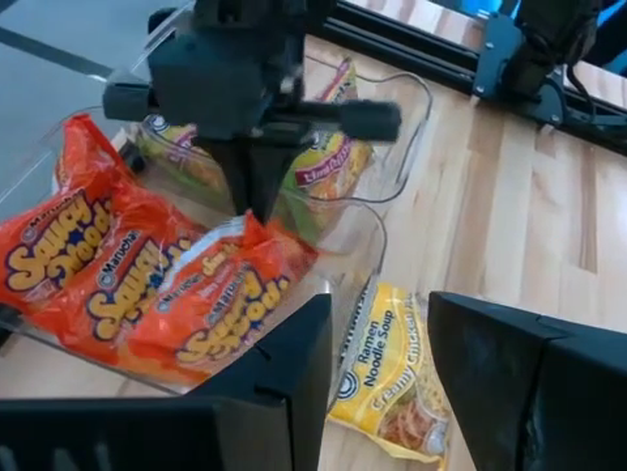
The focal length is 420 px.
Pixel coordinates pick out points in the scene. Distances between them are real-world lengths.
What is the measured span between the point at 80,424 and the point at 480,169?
0.540m

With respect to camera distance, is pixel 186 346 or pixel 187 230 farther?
pixel 187 230

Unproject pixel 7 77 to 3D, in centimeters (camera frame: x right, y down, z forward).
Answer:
(-104.7, -53.9, 151.3)

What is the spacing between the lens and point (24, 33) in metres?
1.633

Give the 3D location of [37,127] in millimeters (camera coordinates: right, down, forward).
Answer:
(-894, -349, 1425)

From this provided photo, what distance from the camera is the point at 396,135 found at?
0.238m

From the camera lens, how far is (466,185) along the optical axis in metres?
0.498

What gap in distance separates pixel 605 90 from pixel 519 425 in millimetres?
757

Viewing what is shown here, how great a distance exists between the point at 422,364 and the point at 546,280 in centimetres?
20.7

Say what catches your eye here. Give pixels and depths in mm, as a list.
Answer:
- red packet (213, 283): 281 mm

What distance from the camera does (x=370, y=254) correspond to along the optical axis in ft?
1.409

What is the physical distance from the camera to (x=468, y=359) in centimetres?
7.9

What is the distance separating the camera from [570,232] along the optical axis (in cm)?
48.1

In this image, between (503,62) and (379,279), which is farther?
(503,62)

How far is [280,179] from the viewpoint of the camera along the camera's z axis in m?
0.282

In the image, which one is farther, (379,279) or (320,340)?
(379,279)

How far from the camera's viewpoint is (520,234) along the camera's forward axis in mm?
470

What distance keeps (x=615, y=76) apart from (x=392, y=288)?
0.597 metres
